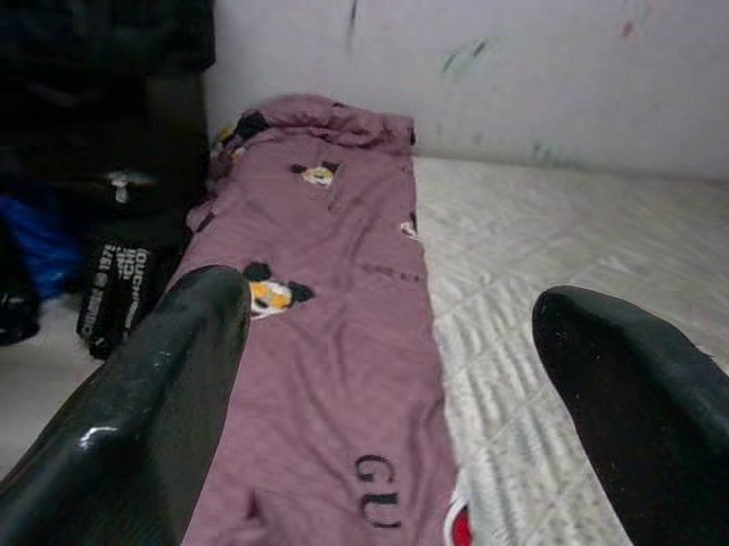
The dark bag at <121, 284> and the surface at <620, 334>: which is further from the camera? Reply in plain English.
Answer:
Of the two, the dark bag at <121, 284> and the surface at <620, 334>, the farther is the dark bag at <121, 284>.
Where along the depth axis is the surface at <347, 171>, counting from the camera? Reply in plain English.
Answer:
The camera sees the surface at <347, 171> at a depth of 1096 millimeters.
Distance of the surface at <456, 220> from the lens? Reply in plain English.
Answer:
In this image, the depth of the surface at <456, 220> is roughly 1019 millimeters.
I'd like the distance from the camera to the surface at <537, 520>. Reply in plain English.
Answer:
The surface at <537, 520> lies at roughly 470 millimeters from the camera.
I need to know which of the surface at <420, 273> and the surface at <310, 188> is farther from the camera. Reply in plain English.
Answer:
Between the surface at <420, 273> and the surface at <310, 188>, the one lying at greater depth is the surface at <310, 188>.
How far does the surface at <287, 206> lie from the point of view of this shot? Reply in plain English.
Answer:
From the look of it, the surface at <287, 206> is 936 millimeters from the camera.
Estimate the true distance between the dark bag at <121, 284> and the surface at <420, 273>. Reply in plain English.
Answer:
The estimated distance from the surface at <420, 273> to the dark bag at <121, 284> is 659 millimeters.
